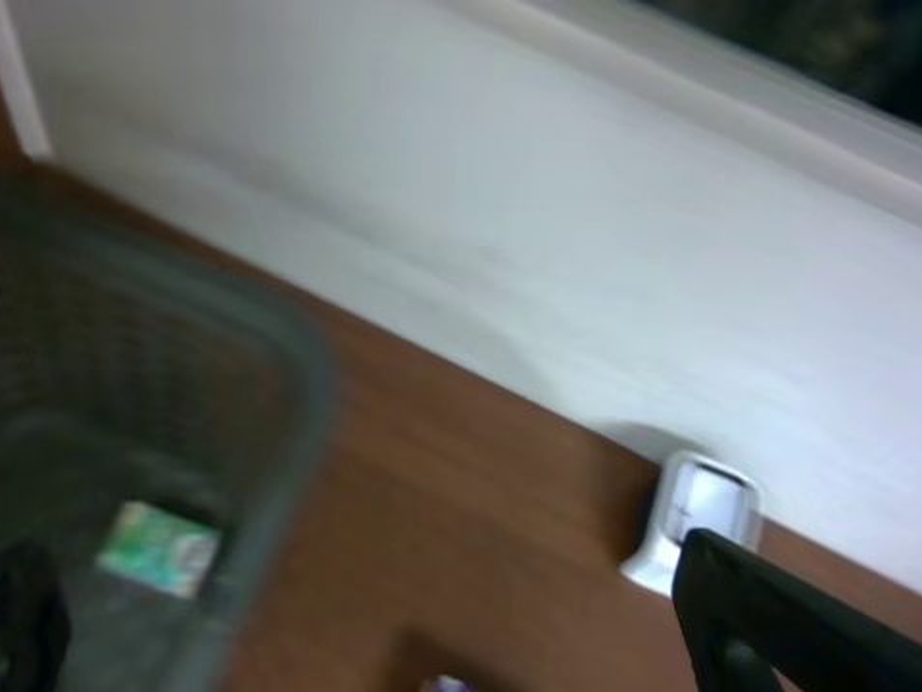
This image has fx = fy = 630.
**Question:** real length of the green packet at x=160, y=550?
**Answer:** Somewhere around 8.1 centimetres.

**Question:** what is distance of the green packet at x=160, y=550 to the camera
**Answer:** That's 48.2 centimetres.

